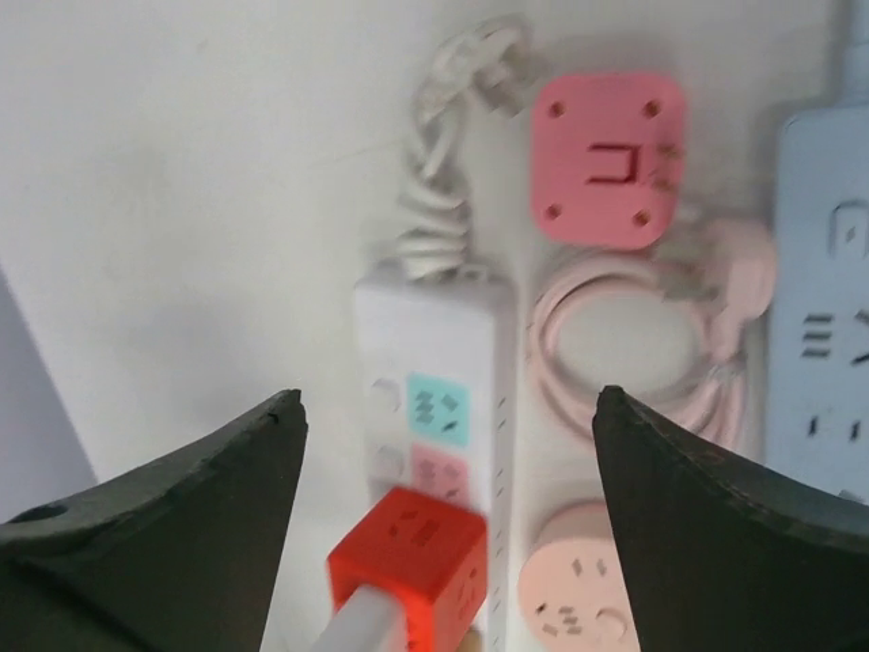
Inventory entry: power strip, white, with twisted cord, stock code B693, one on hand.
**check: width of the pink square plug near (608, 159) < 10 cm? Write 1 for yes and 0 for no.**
1

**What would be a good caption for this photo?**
A dark two-fingered gripper hovers over power strips, plugs and cords on a pale surface.

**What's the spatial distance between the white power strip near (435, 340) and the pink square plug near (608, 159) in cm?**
11.0 cm

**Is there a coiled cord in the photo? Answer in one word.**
Yes

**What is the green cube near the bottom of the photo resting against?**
The cube is red-orange, not green; it's by the white power strip.

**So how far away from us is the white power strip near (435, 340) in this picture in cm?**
27.1 cm

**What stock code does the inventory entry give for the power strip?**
The stock code for the power strip is B693.

